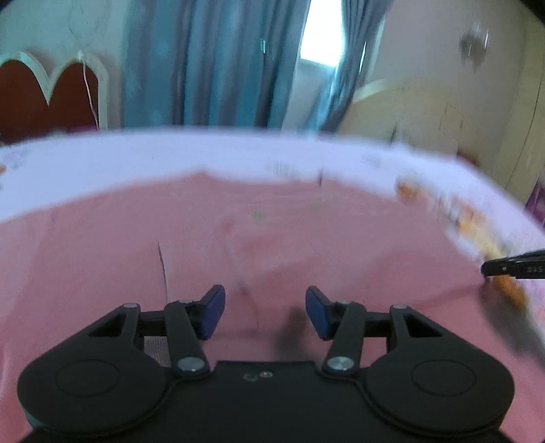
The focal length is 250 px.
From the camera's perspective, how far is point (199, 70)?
3.373ft

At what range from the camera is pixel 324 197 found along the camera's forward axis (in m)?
0.289

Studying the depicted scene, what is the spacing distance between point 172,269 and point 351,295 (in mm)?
128

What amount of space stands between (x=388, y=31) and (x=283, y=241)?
1723 mm

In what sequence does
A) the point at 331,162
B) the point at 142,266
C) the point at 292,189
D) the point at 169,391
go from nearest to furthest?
1. the point at 169,391
2. the point at 142,266
3. the point at 292,189
4. the point at 331,162

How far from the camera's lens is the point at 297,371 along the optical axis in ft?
0.193

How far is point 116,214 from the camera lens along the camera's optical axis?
0.204 metres

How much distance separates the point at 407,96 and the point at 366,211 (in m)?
1.609

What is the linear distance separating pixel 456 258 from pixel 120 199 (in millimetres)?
363

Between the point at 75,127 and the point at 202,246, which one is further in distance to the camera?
the point at 75,127

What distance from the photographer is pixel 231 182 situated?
0.283 meters

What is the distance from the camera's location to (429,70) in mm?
1242

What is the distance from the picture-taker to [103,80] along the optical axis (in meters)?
0.933

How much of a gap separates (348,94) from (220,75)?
27.52 inches

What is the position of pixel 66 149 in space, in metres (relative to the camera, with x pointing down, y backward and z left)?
(-0.140, -0.313, 0.338)

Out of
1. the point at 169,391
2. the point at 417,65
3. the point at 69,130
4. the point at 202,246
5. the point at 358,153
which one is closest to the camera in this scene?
the point at 169,391

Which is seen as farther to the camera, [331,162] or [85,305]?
[331,162]

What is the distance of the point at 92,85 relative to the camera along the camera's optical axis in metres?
0.920

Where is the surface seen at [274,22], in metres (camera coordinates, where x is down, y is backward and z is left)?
(-1.019, -0.921, -0.042)

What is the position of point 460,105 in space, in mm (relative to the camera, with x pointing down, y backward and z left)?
(-1017, -1402, -1571)

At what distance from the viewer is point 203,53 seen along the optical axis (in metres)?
0.979

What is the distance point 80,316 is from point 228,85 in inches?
49.90

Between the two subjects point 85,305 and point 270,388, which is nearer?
point 270,388
